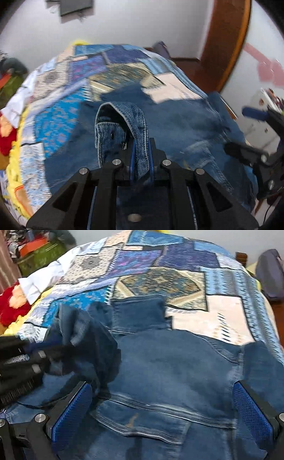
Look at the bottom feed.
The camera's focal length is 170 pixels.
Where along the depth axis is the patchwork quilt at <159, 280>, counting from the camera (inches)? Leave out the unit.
15.8
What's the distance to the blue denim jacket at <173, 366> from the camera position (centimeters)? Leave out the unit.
25.3
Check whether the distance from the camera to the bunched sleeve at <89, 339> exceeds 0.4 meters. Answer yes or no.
No
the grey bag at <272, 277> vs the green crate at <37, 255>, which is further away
green crate
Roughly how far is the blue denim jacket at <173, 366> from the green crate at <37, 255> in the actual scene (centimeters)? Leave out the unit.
170.5
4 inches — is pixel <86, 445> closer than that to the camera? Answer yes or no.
No
